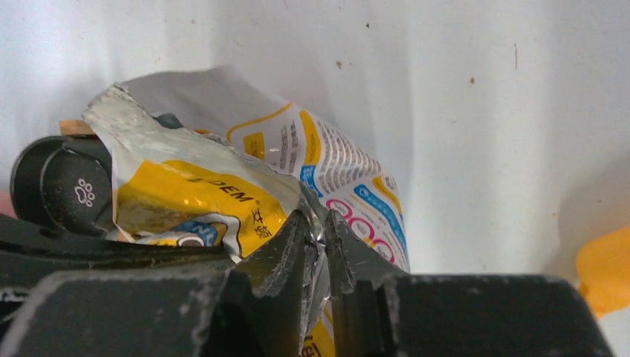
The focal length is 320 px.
depth of the spot at [509, 159]
Tell me briefly.
Answer:
The depth of the spot at [509, 159] is 0.321 m.
depth of the spot at [566, 205]
Tell me briefly.
Answer:
The depth of the spot at [566, 205] is 0.318 m.
depth of the spot at [6, 129]
Tell me briefly.
Answer:
The depth of the spot at [6, 129] is 0.397 m.
depth of the spot at [139, 155]
Tell me briefly.
Answer:
The depth of the spot at [139, 155] is 0.158 m.
depth of the spot at [614, 91]
Tell me briefly.
Answer:
The depth of the spot at [614, 91] is 0.301 m.
depth of the spot at [16, 45]
Tell me briefly.
Answer:
The depth of the spot at [16, 45] is 0.382 m.
Say how far the spot at [16, 45] is from the spot at [566, 205]. Tell me briefly.
Answer:
The distance of the spot at [16, 45] from the spot at [566, 205] is about 0.644 m.
Guess how far the spot at [46, 43] is from the lens. Tell me briefly.
Answer:
The camera sees the spot at [46, 43] at a depth of 0.377 m.
